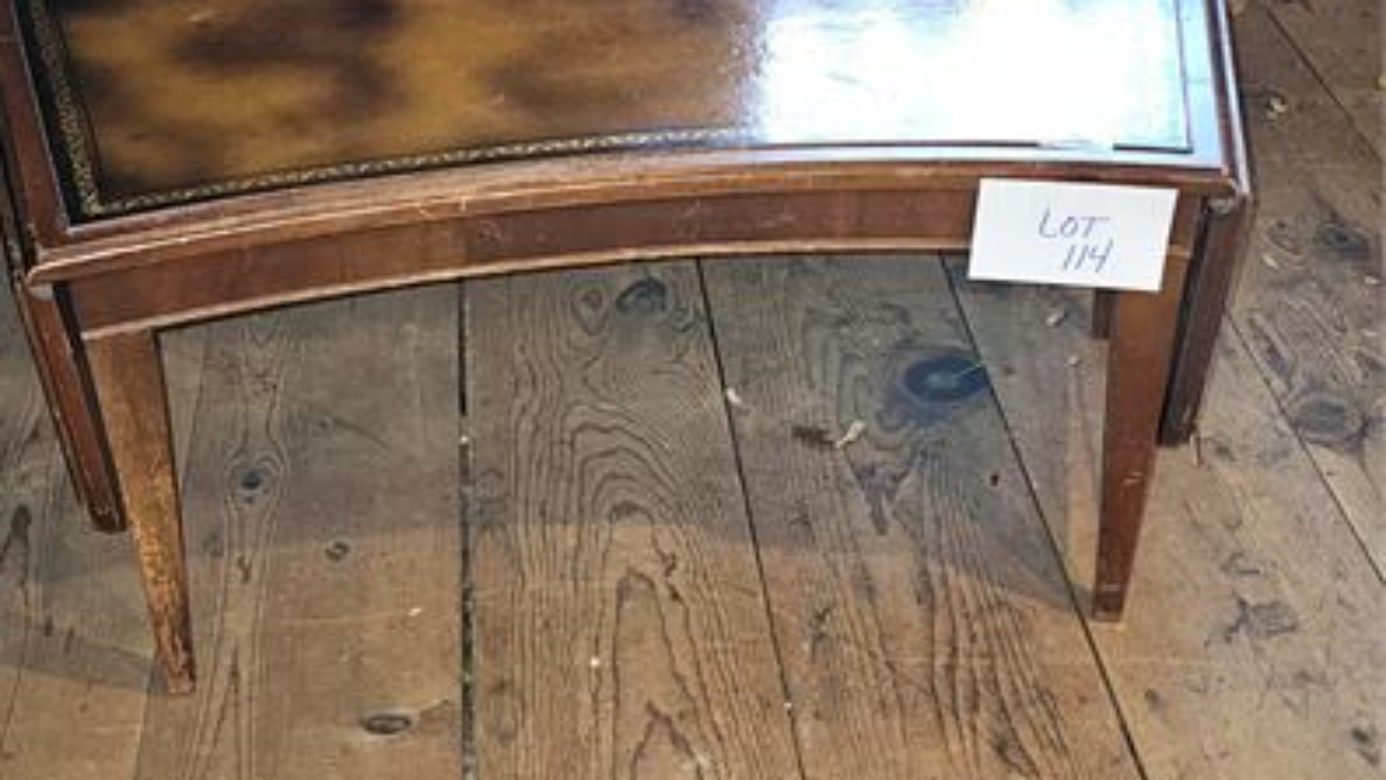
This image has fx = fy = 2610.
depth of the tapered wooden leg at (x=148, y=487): 1.72 metres.
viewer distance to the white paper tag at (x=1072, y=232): 1.68 metres.
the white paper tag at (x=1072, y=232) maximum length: 0.12 metres.
